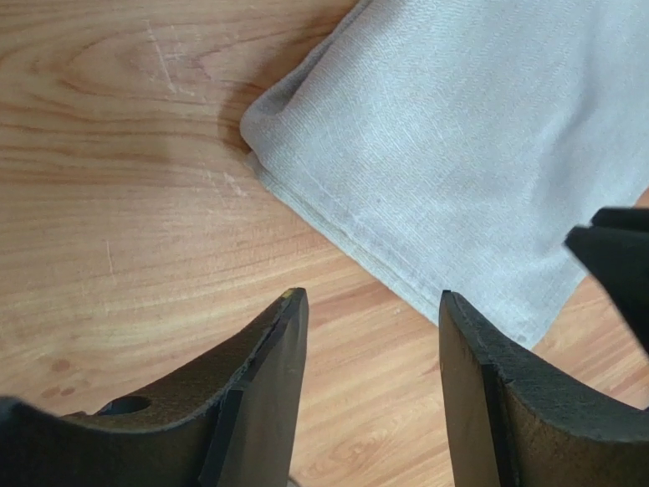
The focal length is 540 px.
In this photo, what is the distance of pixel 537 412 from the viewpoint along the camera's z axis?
0.070 metres

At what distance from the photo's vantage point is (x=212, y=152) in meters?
0.184

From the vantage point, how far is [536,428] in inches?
2.41

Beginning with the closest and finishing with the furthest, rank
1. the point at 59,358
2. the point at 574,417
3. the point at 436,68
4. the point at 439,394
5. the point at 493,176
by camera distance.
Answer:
the point at 574,417 < the point at 59,358 < the point at 436,68 < the point at 493,176 < the point at 439,394

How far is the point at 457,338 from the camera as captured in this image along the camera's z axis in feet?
0.361

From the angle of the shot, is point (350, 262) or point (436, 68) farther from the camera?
point (350, 262)

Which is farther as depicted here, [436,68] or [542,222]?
[542,222]

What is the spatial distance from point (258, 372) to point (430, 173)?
0.165 m

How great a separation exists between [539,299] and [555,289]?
0.016m

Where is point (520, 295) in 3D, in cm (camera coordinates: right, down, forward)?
(11.7, 3.1, 31.4)

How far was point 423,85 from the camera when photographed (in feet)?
0.695

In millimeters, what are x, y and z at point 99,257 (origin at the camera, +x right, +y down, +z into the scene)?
(-71, 4, 181)

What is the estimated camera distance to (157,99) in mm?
168

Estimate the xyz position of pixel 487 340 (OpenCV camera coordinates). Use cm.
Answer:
(3.2, 1.9, 10.5)

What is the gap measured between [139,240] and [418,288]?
135 millimetres

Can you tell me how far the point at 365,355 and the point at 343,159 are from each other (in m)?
0.108

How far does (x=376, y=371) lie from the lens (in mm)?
279

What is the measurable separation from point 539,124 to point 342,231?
0.381 feet

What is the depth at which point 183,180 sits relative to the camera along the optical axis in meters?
0.184

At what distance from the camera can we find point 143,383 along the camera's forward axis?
0.210 m

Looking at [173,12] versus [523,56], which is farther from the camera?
[523,56]

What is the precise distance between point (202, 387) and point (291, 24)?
0.439 feet

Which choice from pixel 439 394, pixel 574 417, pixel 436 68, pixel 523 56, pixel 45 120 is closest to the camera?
pixel 574 417
